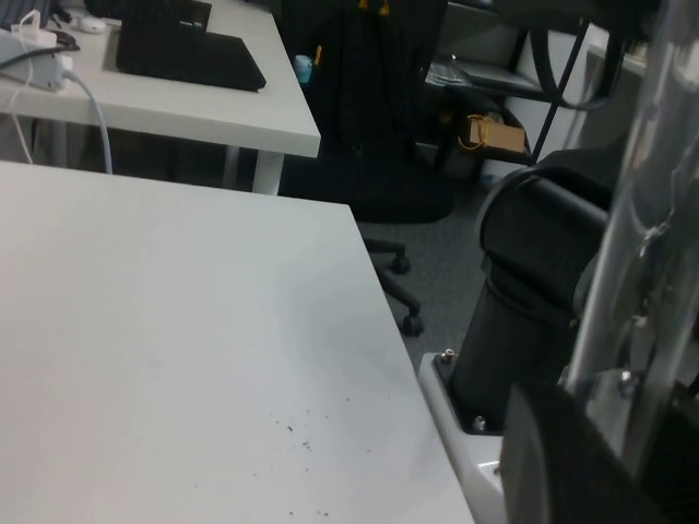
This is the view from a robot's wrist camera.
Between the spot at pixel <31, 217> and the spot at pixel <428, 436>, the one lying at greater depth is the spot at pixel <31, 217>.
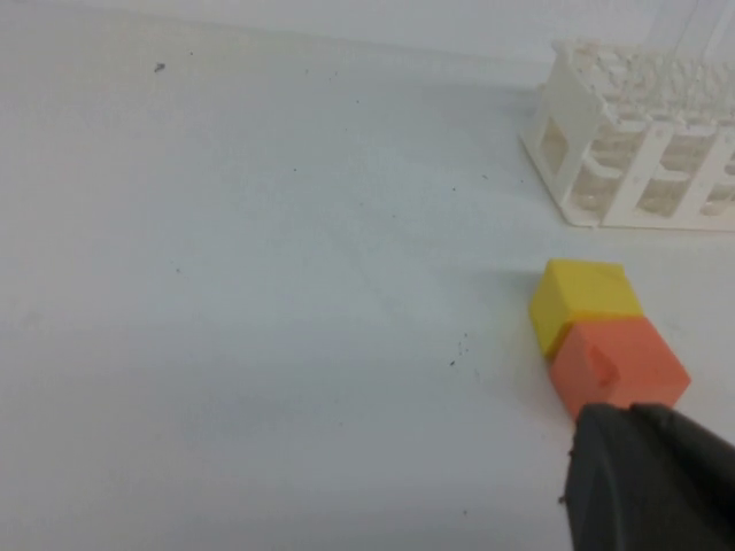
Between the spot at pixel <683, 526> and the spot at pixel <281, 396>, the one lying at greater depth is the spot at pixel <281, 396>.
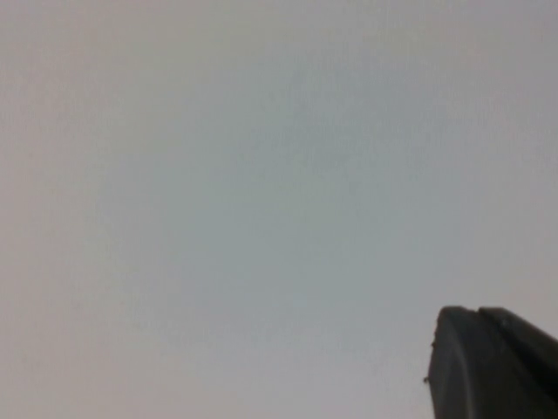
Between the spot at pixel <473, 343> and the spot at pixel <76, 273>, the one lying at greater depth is the spot at pixel <76, 273>.
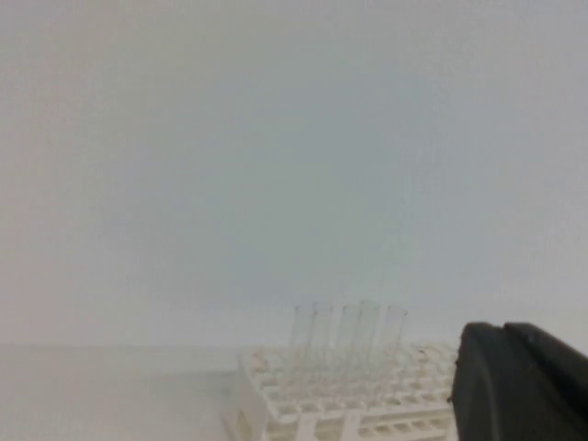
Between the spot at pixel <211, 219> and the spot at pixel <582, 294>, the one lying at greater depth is the spot at pixel <582, 294>.
